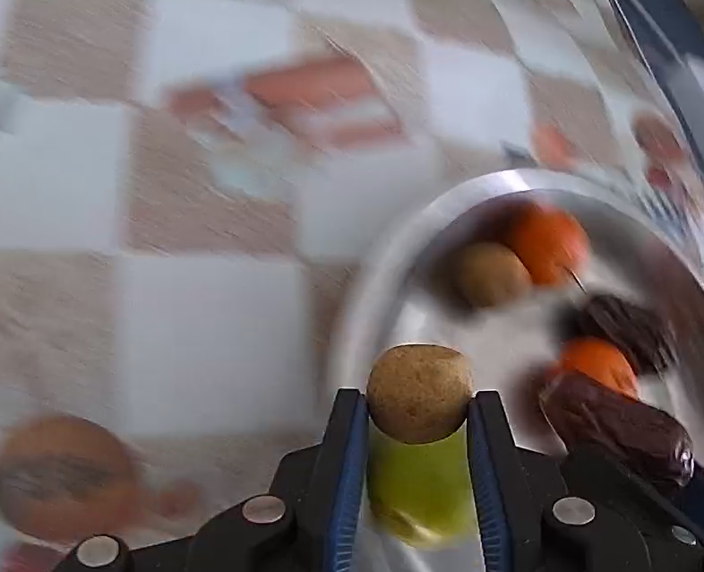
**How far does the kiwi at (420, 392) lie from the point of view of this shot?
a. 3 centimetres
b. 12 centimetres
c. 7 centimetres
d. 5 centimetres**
b

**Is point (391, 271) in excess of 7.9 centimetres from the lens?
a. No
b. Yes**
b

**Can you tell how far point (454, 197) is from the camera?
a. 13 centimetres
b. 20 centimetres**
b

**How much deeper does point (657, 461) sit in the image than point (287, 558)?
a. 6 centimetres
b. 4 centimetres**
a

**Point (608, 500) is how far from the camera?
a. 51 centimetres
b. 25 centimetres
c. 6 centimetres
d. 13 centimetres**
d

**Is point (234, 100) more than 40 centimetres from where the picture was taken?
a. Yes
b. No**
b

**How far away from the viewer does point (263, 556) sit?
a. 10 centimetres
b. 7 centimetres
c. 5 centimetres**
b

